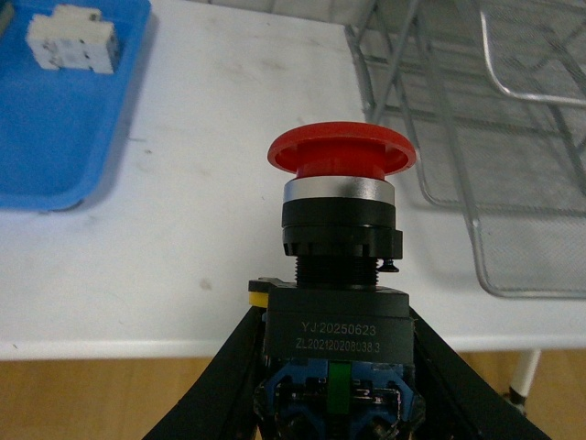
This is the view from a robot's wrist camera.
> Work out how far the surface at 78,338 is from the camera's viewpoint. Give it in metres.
0.259 metres
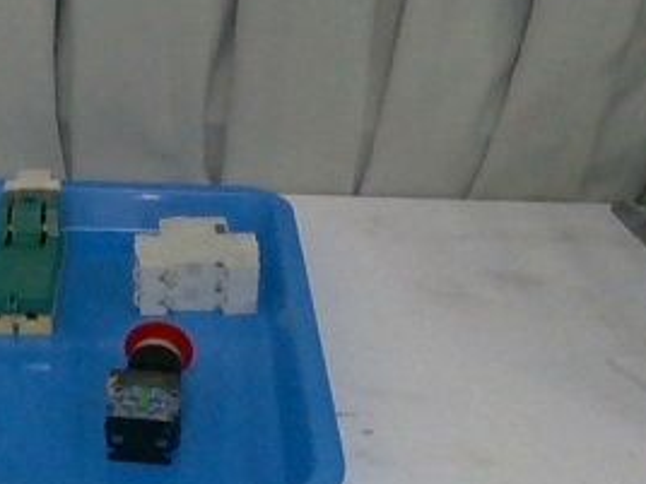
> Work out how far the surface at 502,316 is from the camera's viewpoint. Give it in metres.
0.637 metres
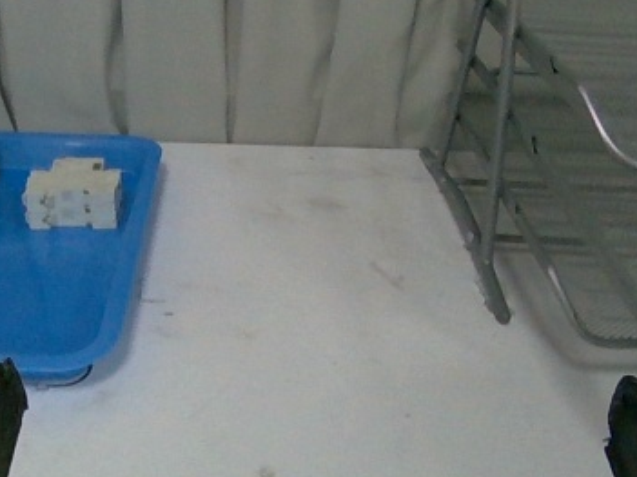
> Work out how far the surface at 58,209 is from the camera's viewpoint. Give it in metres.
0.570 metres
